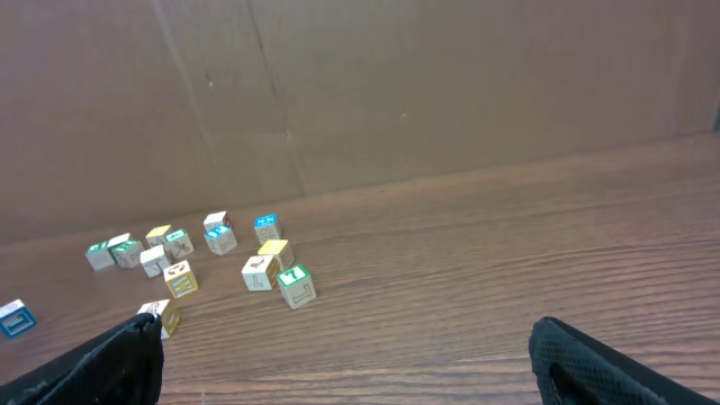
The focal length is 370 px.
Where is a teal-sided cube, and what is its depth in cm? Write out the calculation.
Location: (294, 279)
Edges: (288, 269), (305, 302)
Span in pixels = √((305 - 288)² + (302 - 269)²) = 37 px
Actual span ≈ 4.0 cm
Depth = focal length × actual span / span in pixels = 370 × 4.0 / 37 = 40.0 cm
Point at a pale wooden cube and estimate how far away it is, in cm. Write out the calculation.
Location: (181, 281)
Edges: (174, 264), (186, 294)
Span in pixels = √((186 - 174)² + (294 - 264)²) = 32 px
Actual span ≈ 3.9 cm
Depth = focal length × actual span / span in pixels = 370 × 3.9 / 32 = 45.1 cm
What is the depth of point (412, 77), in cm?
55.4
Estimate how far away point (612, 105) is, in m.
0.553
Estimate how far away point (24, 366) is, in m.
0.393
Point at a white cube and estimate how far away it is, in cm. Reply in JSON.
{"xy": [153, 259], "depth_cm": 49.6}
